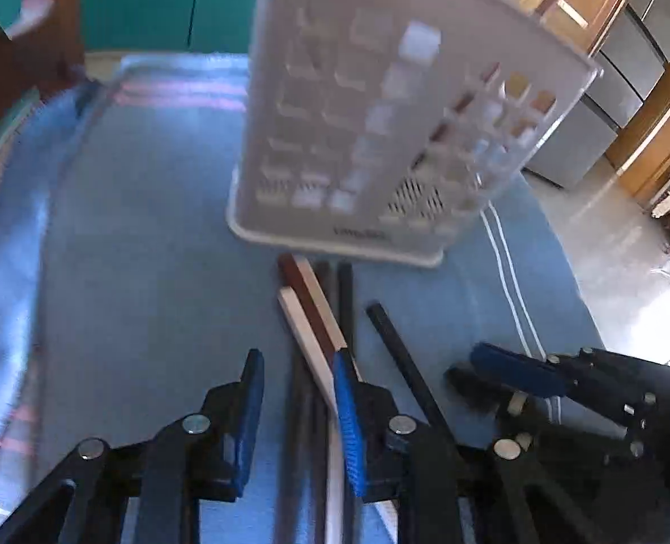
The 3D distance between the spot at 261,211 and the spot at 527,104 comes to 13.3 cm.
Looking through the camera, the spot at 78,396 is about 10.2 cm away.
The z-distance from the camera to the spot at 527,104 is 11.6 cm.
The picture puts the spot at 261,211 at a depth of 16.6 cm.
The scene depth at the spot at 325,338 is 15.4 cm.
